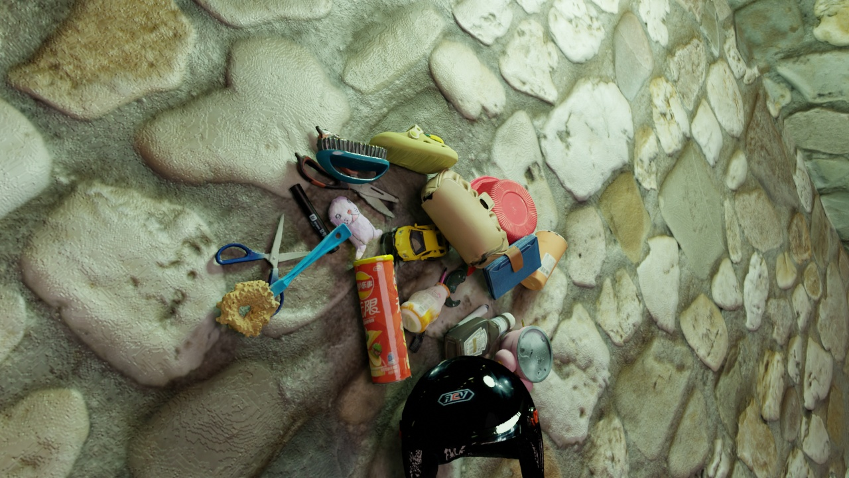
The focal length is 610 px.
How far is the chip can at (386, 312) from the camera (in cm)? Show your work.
Opposite edges: (372, 257), (392, 382)
Actual size across the line of sight ≈ 21.9 cm
Size in pixels = √((392 - 372)² + (382 - 257)²) = 127 px
Distance = focal length · actual size / size in pixels = 610 · 21.9 / 127 = 105.2 cm
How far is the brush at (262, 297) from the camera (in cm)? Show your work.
Opposite edges: (343, 223), (240, 333)
Actual size across the line of sight ≈ 23.4 cm
Size in pixels = √((343 - 240)² + (333 - 223)²) = 151 px
Distance = focal length · actual size / size in pixels = 610 · 23.4 / 151 = 94.5 cm
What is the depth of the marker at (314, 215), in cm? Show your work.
Opposite edges: (293, 185), (334, 252)
Actual size across the line of sight ≈ 13.3 cm
Size in pixels = √((334 - 293)² + (252 - 185)²) = 79 px
Distance = focal length · actual size / size in pixels = 610 · 13.3 / 79 = 102.7 cm
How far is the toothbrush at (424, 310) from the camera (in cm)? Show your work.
Opposite edges: (450, 279), (409, 347)
Actual size across the line of sight ≈ 15.1 cm
Size in pixels = √((450 - 409)² + (347 - 279)²) = 79 px
Distance = focal length · actual size / size in pixels = 610 · 15.1 / 79 = 116.6 cm
